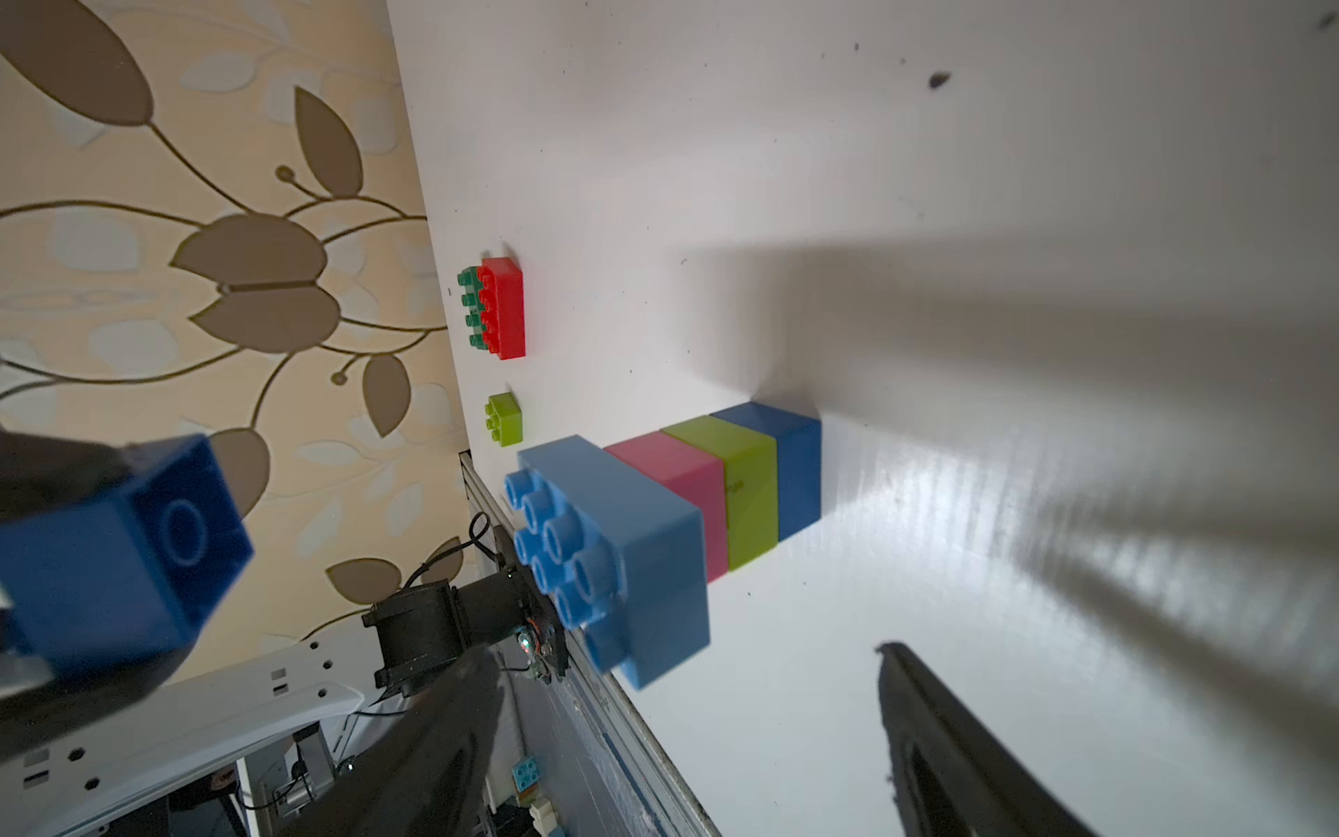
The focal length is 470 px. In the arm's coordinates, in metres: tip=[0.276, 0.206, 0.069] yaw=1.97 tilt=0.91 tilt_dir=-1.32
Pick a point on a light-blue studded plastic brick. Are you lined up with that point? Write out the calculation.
Light-blue studded plastic brick: pixel (611, 547)
Spot straight below the gripper: (686, 674)
Error right in the image ≈ -0.010 m
Error up in the image ≈ 0.027 m
Image right, in the arm's axes = (cos(yaw), sin(yaw)) = (cos(1.97), sin(1.97)) = (-0.389, 0.921)
Image up, in the arm's axes = (-sin(yaw), cos(yaw)) = (-0.921, -0.389)
Move = error right * image right + error up * image up = -0.010 * (-0.389, 0.921) + 0.027 * (-0.921, -0.389) = (-0.021, -0.020) m
Goal = tip + move = (0.276, 0.206) + (-0.021, -0.020) = (0.255, 0.186) m
Length of the move = sqrt((-0.021)^2 + (-0.020)^2) = 0.029 m
Lined up (within 0.02 m)? 0.029 >= 0.02, so no
